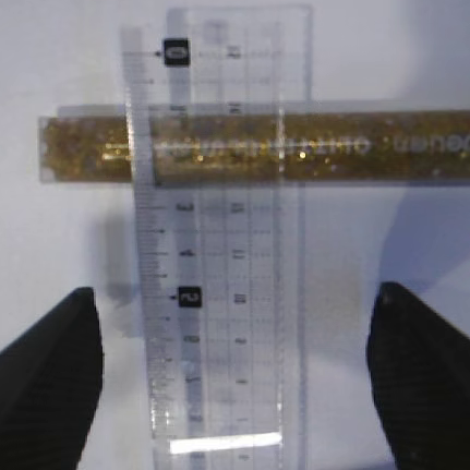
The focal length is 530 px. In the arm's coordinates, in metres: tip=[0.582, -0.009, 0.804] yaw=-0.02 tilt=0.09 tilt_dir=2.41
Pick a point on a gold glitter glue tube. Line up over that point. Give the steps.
Gold glitter glue tube: pixel (323, 145)
Where the gripper would land: (232, 299)
Offset right in the image ≈ 0.018 m
Offset up in the image ≈ 0.036 m
Image right, in the arm's axes = (cos(yaw), sin(yaw)) = (cos(-0.02), sin(-0.02)) = (1.000, -0.020)
Image up, in the arm's axes = (-sin(yaw), cos(yaw)) = (0.020, 1.000)
Move = offset right * image right + offset up * image up = 0.018 * (1.000, -0.020) + 0.036 * (0.020, 1.000) = (0.019, 0.036) m
Target = tip + move = (0.582, -0.009) + (0.019, 0.036) = (0.601, 0.027) m
Distance to move = sqrt(0.019^2 + 0.036^2) = 0.041 m
Lined up before moving (within 0.02 m)? 0.041 >= 0.02, so no
